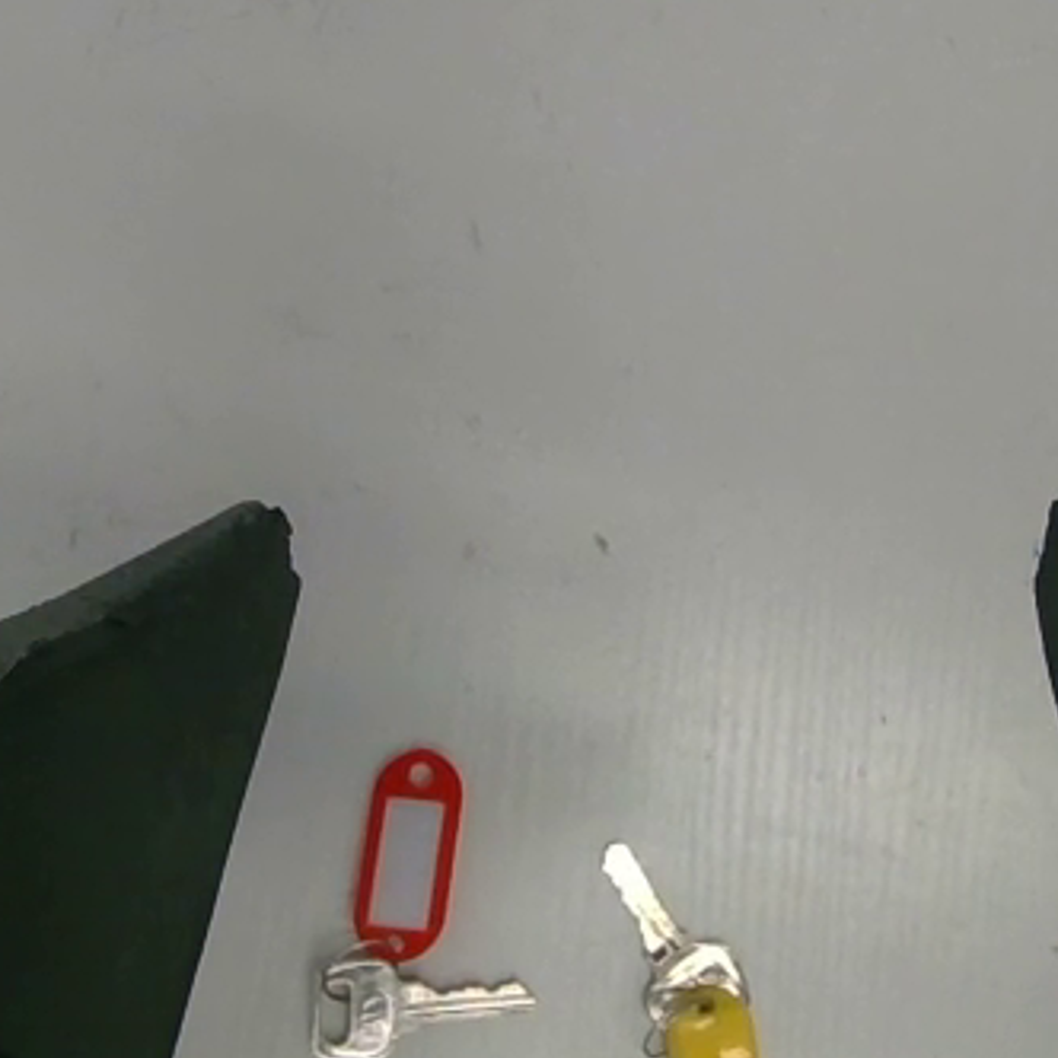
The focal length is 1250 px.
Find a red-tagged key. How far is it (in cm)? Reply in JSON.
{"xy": [415, 807], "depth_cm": 31.1}
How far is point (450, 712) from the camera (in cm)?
31.7
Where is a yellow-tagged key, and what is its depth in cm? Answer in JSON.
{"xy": [712, 1037], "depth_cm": 30.7}
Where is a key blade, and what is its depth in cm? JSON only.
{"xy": [661, 935], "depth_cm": 31.4}
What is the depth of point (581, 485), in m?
0.335
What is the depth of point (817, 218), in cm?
36.4
